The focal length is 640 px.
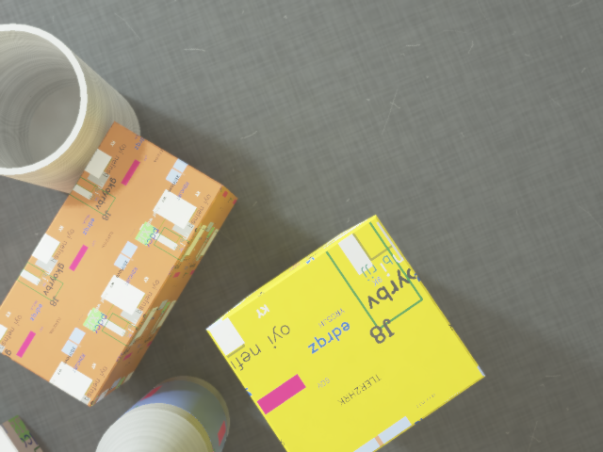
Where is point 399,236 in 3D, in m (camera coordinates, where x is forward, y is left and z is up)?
(0.402, -0.061, -0.007)

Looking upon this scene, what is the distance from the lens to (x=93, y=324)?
0.324 metres

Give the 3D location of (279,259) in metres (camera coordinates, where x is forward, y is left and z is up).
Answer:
(0.401, 0.014, -0.021)

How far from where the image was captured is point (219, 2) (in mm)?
408

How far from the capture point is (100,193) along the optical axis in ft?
1.074

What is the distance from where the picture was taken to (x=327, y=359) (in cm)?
21.6

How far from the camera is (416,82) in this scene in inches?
15.99

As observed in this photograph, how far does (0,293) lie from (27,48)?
0.519ft

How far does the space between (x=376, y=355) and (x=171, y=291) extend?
0.569ft

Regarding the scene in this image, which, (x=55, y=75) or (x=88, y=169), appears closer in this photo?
(x=88, y=169)

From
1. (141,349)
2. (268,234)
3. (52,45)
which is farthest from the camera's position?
(268,234)

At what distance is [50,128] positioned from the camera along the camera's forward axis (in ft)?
1.314

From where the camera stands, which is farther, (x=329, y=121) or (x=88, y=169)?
(x=329, y=121)

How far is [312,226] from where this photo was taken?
40.2 cm

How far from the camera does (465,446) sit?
39.6 cm

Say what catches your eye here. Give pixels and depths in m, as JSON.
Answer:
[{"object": "box", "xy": [111, 266], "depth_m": 0.326}]

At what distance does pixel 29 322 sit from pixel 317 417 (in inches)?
7.13

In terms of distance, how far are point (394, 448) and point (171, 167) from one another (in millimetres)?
220
